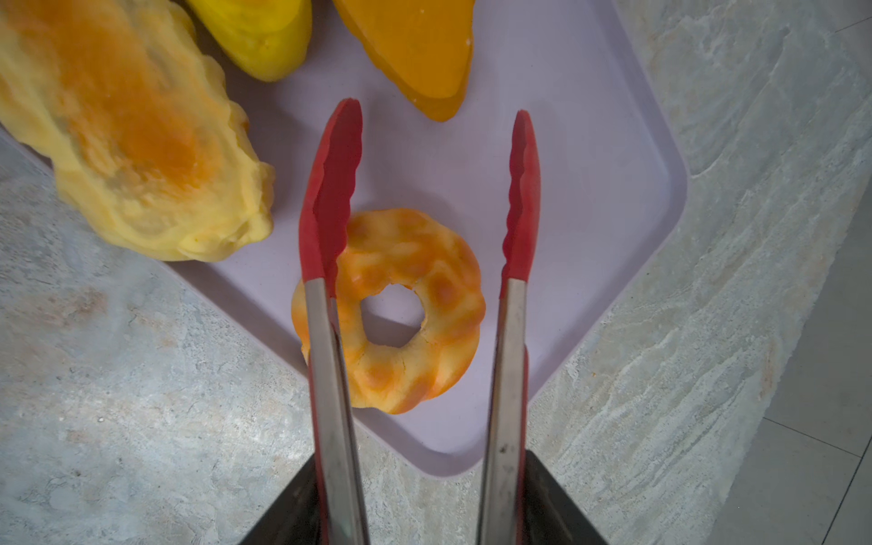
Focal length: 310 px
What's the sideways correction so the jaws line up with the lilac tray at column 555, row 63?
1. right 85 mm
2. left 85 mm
1
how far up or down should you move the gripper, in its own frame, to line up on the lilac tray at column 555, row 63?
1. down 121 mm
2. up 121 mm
2
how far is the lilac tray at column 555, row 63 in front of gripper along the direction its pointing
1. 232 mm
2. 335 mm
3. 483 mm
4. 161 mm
4
